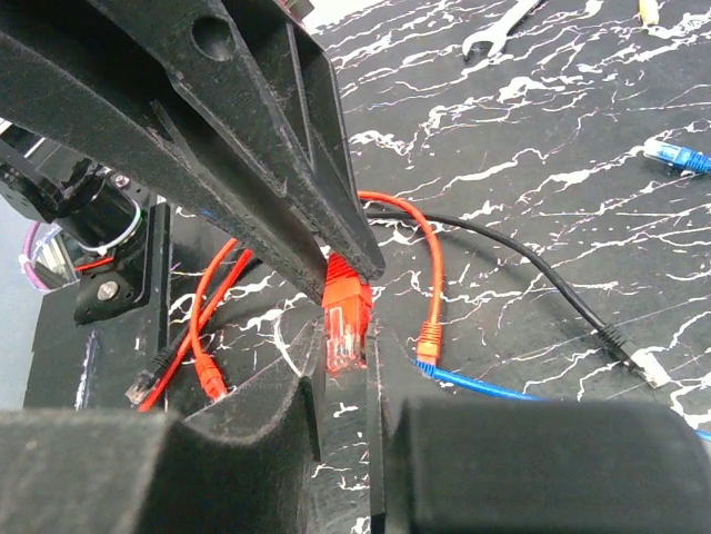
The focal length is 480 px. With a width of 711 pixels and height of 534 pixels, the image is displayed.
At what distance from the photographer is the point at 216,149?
138 mm

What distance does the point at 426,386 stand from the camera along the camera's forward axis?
0.289ft

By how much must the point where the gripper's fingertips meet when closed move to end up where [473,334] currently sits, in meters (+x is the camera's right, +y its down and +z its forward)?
(0.081, 0.025, 0.167)

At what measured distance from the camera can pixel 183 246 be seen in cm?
45.2

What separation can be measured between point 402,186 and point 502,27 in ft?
0.74

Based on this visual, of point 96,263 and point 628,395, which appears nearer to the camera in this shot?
point 628,395

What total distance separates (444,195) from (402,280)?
0.09m

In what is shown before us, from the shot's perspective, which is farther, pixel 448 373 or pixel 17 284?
pixel 17 284

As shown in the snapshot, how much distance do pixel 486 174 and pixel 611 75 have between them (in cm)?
15.4

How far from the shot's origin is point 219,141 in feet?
0.47

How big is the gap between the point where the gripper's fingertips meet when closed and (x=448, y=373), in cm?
16.8

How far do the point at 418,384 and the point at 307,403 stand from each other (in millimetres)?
21

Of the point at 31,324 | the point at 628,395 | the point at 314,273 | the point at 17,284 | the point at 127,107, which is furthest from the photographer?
the point at 17,284

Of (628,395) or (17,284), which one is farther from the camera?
(17,284)

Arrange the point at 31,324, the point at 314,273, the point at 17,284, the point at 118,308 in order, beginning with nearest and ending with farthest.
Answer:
the point at 314,273
the point at 118,308
the point at 31,324
the point at 17,284

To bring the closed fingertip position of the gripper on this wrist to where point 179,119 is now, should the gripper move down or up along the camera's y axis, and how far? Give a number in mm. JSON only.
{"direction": "up", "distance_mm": 58}

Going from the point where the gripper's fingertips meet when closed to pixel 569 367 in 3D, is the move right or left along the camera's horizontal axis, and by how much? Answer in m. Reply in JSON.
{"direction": "right", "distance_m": 0.132}

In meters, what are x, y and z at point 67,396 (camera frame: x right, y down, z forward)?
(-0.229, 0.103, 0.387)

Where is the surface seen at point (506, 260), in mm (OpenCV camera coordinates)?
(108, -4, 342)

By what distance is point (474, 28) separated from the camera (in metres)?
0.52

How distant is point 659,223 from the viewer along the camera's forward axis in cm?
32.3

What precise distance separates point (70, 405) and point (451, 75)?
0.45m

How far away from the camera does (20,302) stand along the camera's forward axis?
47.5 cm

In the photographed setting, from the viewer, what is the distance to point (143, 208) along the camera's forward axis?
484mm

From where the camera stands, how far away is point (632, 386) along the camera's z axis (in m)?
0.27

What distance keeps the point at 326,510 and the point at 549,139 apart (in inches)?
14.88

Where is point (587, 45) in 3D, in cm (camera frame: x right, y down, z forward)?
(22.2, -21.2, 45.1)
